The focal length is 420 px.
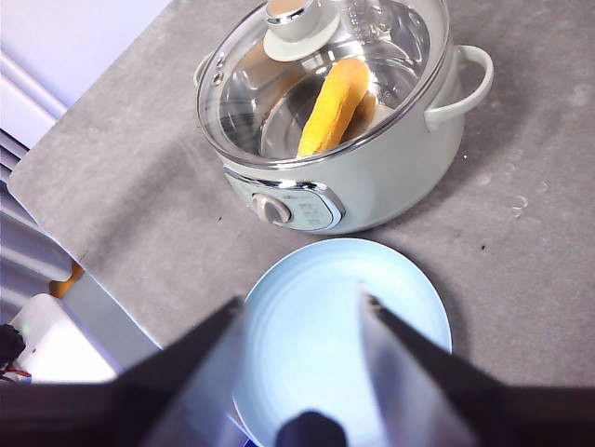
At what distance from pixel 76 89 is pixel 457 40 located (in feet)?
4.31

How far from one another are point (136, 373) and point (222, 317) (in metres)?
0.03

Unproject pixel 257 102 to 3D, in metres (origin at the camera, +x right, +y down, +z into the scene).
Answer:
(-0.053, -0.136, 0.476)

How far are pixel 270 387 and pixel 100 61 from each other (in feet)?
4.45

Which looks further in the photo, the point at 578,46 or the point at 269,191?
the point at 578,46

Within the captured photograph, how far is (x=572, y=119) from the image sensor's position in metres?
0.40

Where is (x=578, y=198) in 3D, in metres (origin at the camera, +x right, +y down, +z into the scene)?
(0.238, -0.021, 0.367)

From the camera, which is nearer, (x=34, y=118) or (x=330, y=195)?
(x=330, y=195)

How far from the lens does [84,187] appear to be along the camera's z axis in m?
0.65

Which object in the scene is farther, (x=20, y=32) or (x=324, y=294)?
(x=20, y=32)

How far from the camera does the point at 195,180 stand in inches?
22.28

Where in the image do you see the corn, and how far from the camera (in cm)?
[334,106], 41.3 cm

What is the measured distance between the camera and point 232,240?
492 mm

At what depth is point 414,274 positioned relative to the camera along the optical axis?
1.215 ft

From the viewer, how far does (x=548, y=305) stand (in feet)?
1.10

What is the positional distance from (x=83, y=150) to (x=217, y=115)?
1.342 feet

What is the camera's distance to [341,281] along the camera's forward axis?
1.342 feet

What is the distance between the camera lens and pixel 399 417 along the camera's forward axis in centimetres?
9.6
